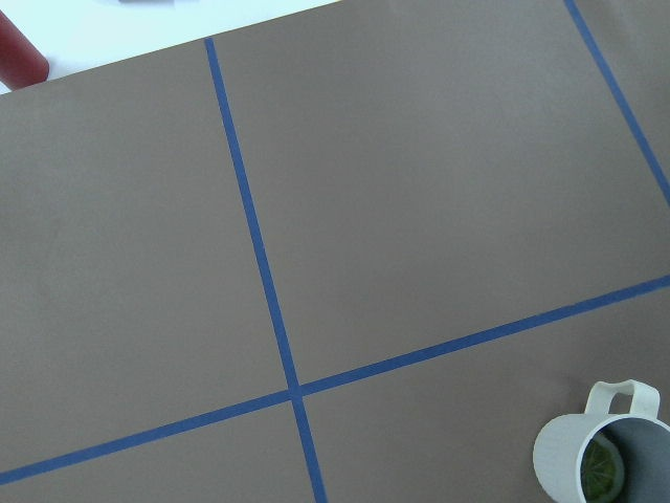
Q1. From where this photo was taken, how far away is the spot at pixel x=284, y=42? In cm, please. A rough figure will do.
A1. Approximately 54 centimeters.

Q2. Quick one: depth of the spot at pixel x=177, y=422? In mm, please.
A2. Approximately 441 millimeters.

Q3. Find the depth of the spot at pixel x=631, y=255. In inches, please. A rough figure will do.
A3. Approximately 18 inches.

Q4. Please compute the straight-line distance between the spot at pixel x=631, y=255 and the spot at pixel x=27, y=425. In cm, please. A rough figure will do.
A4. Approximately 59 centimeters.

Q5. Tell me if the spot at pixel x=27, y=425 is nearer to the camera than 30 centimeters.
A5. No.

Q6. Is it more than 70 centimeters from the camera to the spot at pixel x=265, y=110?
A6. No.

